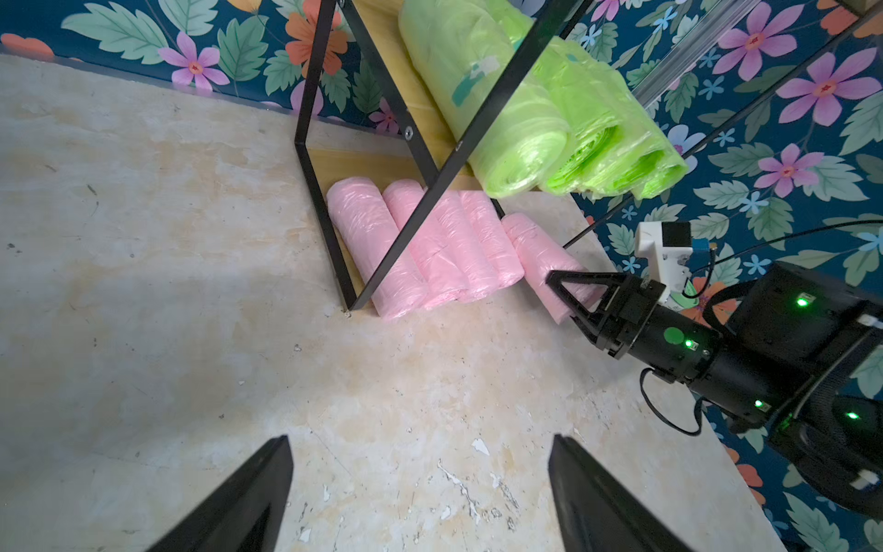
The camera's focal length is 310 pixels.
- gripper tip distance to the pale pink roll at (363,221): 23.0 cm.
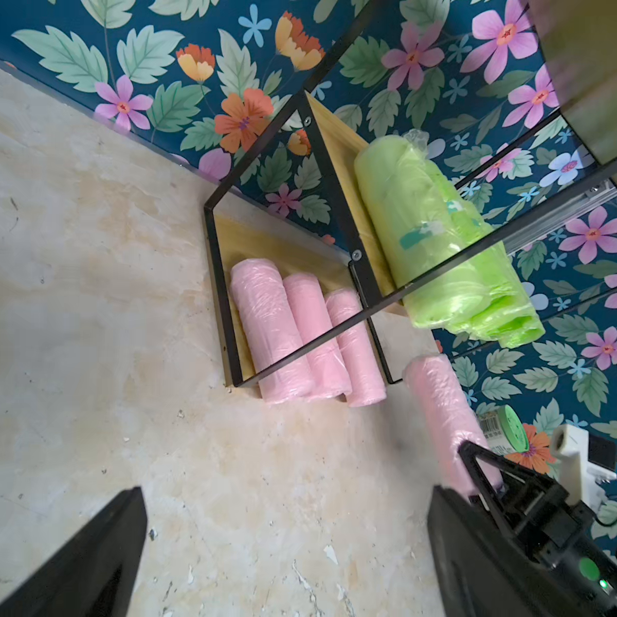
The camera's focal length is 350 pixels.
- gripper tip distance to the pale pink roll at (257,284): 26.3 cm.
